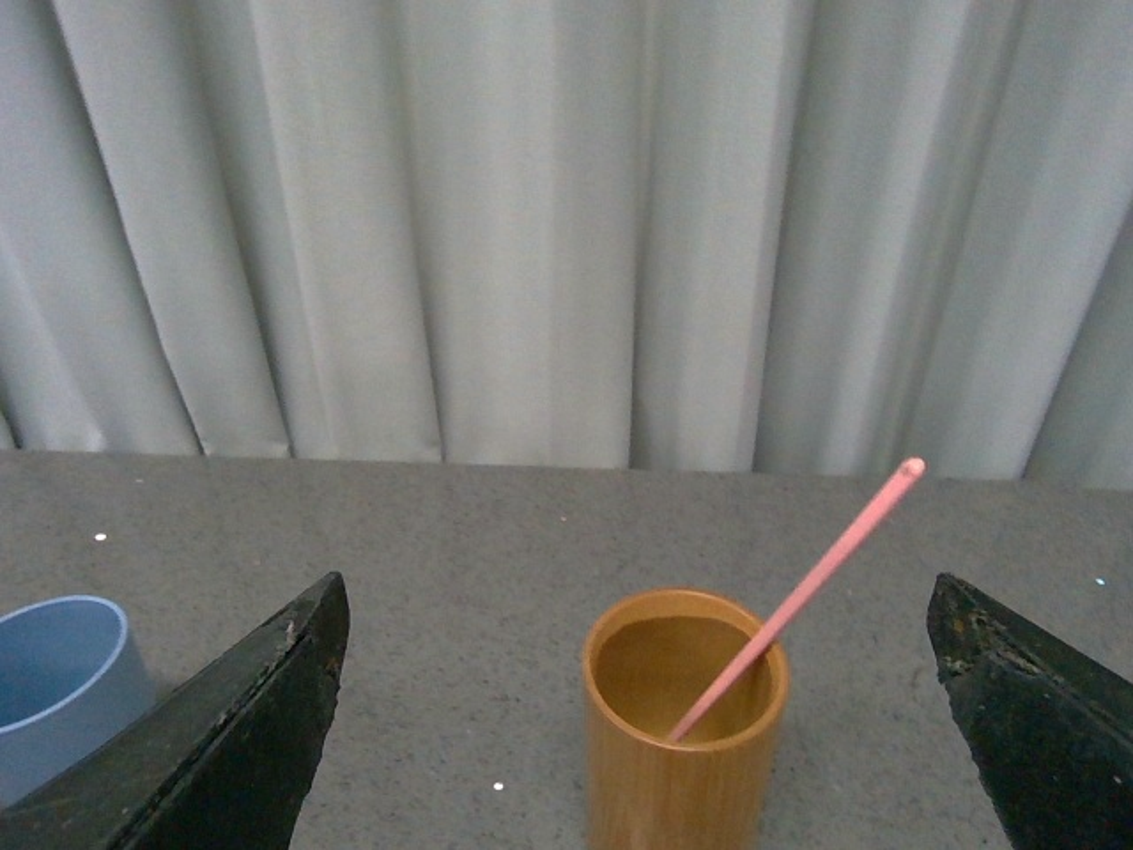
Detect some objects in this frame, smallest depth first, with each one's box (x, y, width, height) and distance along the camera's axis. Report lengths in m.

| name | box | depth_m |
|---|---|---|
| orange cup | [582, 588, 208, 262] | 0.327 |
| blue cup | [0, 595, 156, 213] | 0.361 |
| gray curtain | [0, 0, 1133, 487] | 0.557 |

